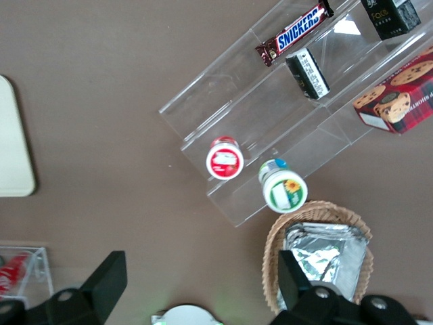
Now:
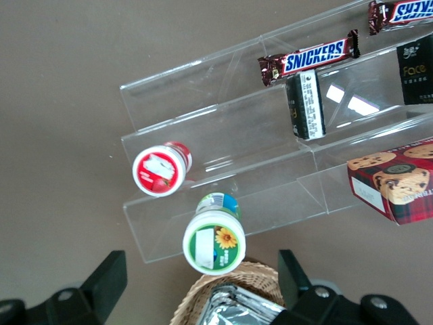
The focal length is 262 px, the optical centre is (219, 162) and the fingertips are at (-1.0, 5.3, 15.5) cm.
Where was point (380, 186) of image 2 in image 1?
[380, 114]
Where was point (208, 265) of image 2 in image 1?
[286, 207]
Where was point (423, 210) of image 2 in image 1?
[413, 119]
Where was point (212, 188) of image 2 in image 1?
[260, 159]
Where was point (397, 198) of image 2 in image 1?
[393, 118]
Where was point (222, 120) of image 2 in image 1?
[248, 107]
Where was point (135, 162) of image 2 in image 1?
[207, 161]
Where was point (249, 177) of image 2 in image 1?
[287, 141]
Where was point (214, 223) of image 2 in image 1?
[281, 179]
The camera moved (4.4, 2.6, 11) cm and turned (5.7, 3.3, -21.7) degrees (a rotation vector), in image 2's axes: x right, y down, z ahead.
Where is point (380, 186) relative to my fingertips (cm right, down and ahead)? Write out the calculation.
In image 1: (380, 114)
Lens distortion: small
Without the rotation = (380, 114) rotated by (-5.7, -3.3, 21.7) degrees = (361, 199)
Shift in x = 361 − 380 = -19 px
Pixels from centre = 361 − 219 = 142 px
Depth = (focal length × move right − pixels from centre × move ahead) ÷ shift = (262 × 4.4 − 142 × 11) ÷ (-19) = (1152.8 − 1562) ÷ (-19) = -409.2 ÷ (-19) = 21.5 cm
Right of the camera = (x − centre x) × depth ÷ focal length = (380 − 219) × 21.5 ÷ 262 = 13.2 cm
Down from the camera = (y − centre y) × depth ÷ focal length = (186 − 162) × 21.5 ÷ 262 = 2.0 cm
Offset = (right, down, depth) − fingertips = (13.2, 2.0, 21.5) − (-1.0, 5.3, 15.5) = (14.2, -3.3, 6.0) cm
Between the fingers? no
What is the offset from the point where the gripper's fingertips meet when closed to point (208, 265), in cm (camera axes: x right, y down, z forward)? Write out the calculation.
In image 1: (286, 207)
Lens distortion: small
Without the rotation = (286, 207) rotated by (-5.7, -3.3, 21.7) degrees = (246, 252)
Shift in x = 246 − 208 = 38 px
Pixels from centre = 246 − 219 = 27 px
Depth = (focal length × move right − pixels from centre × move ahead) ÷ shift = (262 × 4.4 − 27 × 11) ÷ 38 = (1152.8 − 297) ÷ 38 = 855.8 ÷ 38 = 22.5 cm
Right of the camera = (x − centre x) × depth ÷ focal length = (208 − 219) × 22.5 ÷ 262 = -0.9 cm
Down from the camera = (y − centre y) × depth ÷ focal length = (265 − 162) × 22.5 ÷ 262 = 8.8 cm
Offset = (right, down, depth) − fingertips = (-0.9, 8.8, 22.5) − (-1.0, 5.3, 15.5) = (0.1, 3.5, 7.0) cm
Between the fingers? no
